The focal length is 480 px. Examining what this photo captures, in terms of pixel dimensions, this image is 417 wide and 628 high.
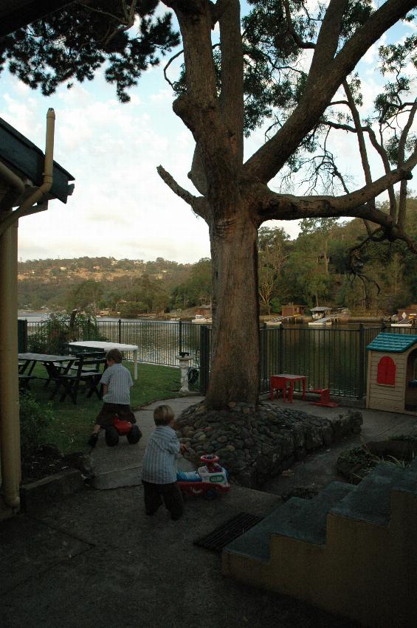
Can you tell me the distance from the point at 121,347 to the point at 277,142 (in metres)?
6.83

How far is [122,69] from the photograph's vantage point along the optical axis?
10.8 meters

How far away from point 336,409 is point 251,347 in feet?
12.6

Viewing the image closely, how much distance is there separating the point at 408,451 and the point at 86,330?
13951 millimetres

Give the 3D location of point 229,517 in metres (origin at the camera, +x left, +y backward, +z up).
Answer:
(-0.20, -4.49, -1.91)

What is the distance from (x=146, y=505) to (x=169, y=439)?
2.14 ft

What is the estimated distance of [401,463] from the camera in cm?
586

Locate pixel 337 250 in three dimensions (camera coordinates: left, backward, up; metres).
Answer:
(-18.58, -68.69, 9.13)

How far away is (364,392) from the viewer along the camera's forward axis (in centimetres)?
1202

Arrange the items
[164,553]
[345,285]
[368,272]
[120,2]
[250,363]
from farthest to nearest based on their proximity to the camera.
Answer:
[345,285] > [368,272] > [120,2] > [250,363] > [164,553]

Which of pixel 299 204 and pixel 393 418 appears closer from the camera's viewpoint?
pixel 299 204

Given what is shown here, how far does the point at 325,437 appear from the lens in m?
7.93

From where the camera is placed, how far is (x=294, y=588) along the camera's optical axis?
3.17 m

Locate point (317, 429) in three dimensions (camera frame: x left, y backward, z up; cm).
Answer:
(-178, -777, -189)

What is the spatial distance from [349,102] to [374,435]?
24.8ft

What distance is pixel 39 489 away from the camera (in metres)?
4.56

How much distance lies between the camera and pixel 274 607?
121 inches

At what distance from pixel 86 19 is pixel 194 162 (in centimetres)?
398

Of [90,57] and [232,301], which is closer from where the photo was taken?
[232,301]

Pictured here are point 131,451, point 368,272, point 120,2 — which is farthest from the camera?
point 368,272

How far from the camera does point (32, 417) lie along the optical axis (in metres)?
5.50

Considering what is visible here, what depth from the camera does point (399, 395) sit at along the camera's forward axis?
1040 cm

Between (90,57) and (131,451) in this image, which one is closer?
(131,451)
